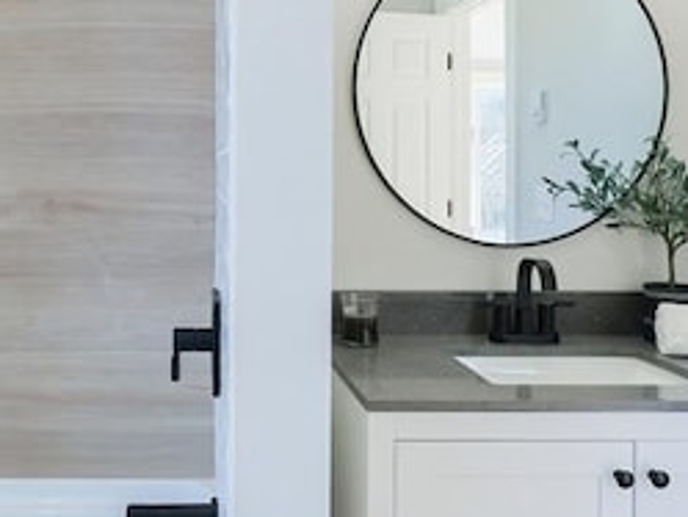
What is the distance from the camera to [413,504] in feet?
5.57

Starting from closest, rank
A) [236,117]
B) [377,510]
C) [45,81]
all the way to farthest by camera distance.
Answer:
[236,117] → [377,510] → [45,81]

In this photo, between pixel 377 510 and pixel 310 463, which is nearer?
pixel 310 463

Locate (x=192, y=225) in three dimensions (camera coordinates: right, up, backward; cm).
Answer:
(-35, 8, -218)

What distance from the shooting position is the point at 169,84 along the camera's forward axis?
214cm

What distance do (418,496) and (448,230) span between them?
783 millimetres

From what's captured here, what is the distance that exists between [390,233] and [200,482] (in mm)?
730

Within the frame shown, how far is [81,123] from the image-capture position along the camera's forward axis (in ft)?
6.93

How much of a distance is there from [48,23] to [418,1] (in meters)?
0.87

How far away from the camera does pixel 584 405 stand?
1.72 meters

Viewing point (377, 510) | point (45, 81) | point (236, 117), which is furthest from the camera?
point (45, 81)

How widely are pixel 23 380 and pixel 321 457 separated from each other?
4.00 ft

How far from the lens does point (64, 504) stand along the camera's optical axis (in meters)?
2.11

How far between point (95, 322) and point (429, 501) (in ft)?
2.93

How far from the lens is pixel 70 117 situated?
2106mm

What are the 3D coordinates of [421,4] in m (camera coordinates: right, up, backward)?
(0.18, 0.60, -2.25)

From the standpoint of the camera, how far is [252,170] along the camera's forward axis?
3.62ft

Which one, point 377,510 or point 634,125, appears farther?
point 634,125

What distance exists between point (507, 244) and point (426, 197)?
0.22 m

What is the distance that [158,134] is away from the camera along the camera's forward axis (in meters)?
2.15

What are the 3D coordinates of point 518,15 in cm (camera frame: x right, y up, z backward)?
(40, 57, -228)

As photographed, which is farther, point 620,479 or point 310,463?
point 620,479

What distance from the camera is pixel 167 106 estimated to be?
2.14m
